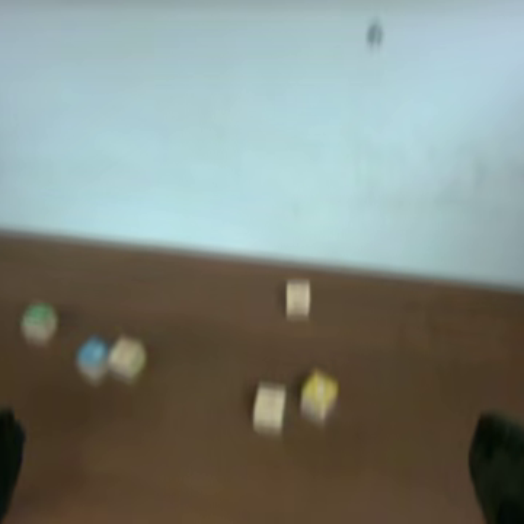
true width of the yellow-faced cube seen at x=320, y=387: 3.8 centimetres
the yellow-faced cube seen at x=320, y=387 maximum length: 5.4 centimetres
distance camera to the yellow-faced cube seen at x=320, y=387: 52.6 centimetres
